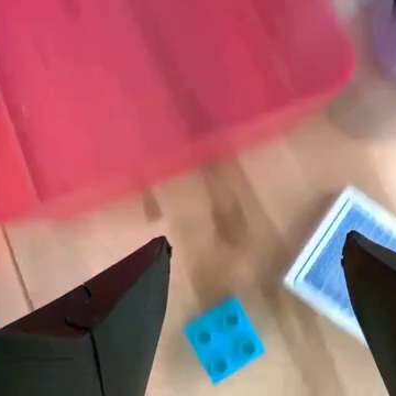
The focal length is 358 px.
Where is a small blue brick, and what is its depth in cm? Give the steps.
Pixel: (224, 340)
Opposite edges: (208, 311), (241, 368)
Size in the image = √((241 − 208)² + (368 − 311)²) = 66 px
Real size ≈ 3.3 cm
Depth = focal length × real size ÷ size in the image = 358 × 3.3 ÷ 66 = 17.9 cm
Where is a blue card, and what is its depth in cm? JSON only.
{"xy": [329, 265], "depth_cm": 19.2}
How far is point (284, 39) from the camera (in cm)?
21.3
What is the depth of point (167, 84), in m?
0.22
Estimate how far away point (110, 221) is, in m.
0.21
